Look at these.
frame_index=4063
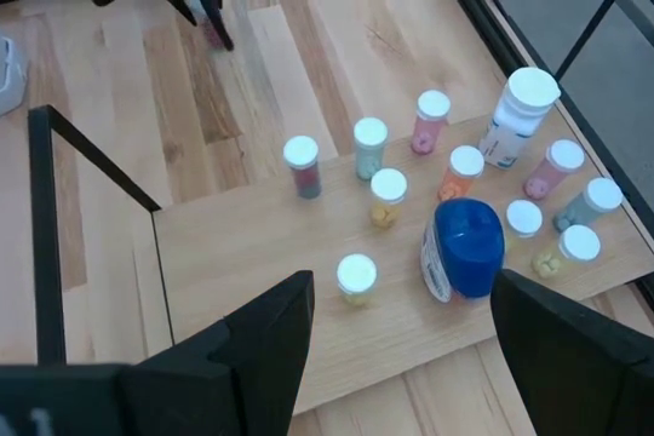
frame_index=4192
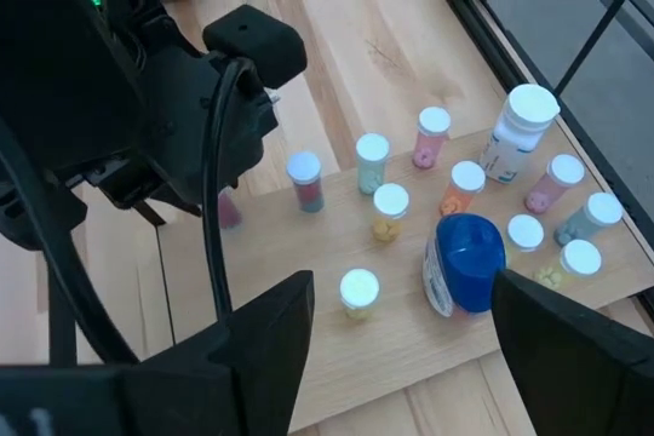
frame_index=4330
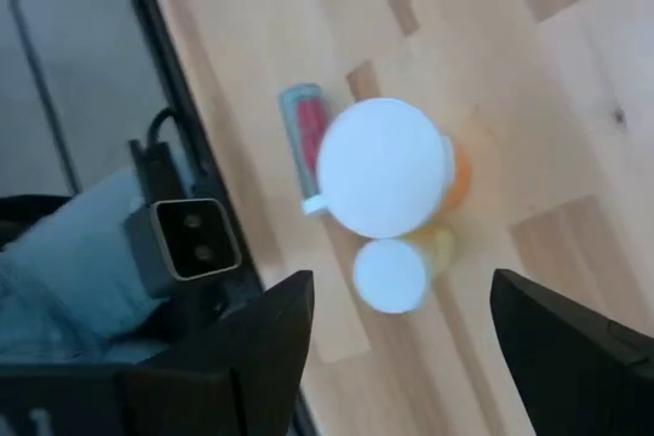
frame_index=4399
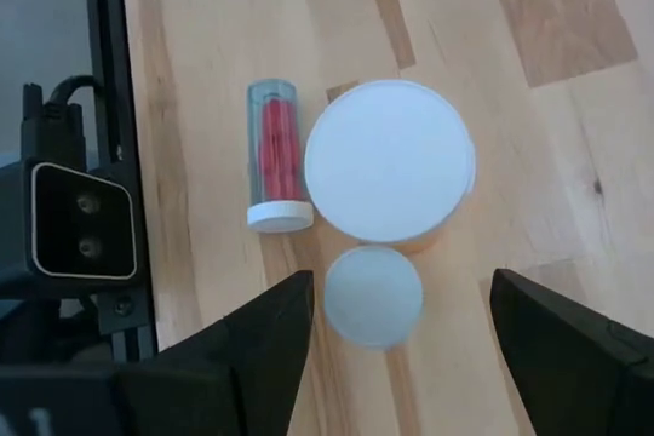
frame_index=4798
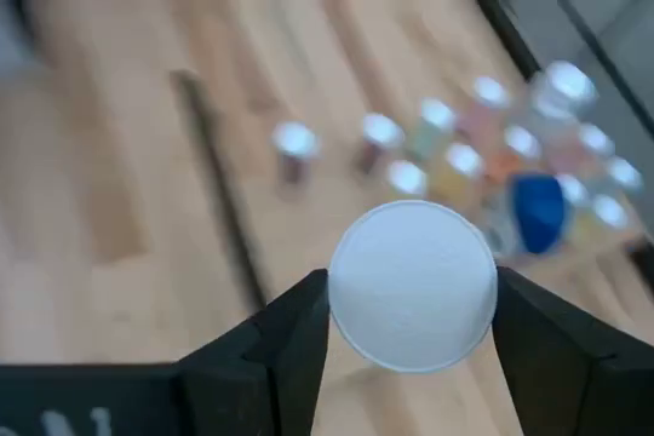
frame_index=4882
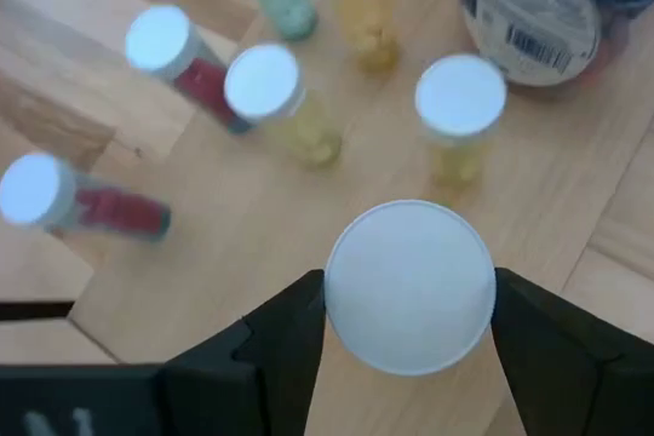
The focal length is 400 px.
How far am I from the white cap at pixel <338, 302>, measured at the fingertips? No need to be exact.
2 centimetres.
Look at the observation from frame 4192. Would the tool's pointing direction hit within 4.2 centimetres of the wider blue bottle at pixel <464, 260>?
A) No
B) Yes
A) No
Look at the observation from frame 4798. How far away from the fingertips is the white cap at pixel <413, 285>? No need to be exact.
1 centimetre.
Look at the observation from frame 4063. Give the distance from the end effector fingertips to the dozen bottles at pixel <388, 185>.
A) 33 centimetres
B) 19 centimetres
B) 19 centimetres
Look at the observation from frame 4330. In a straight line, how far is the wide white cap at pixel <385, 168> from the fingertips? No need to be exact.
4 centimetres.
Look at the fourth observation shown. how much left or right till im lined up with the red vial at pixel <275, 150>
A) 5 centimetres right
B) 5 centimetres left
B) 5 centimetres left
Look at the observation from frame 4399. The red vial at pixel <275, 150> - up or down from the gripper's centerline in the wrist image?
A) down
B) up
B) up
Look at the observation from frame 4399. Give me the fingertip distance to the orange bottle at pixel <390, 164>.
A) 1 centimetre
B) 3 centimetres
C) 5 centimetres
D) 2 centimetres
B) 3 centimetres
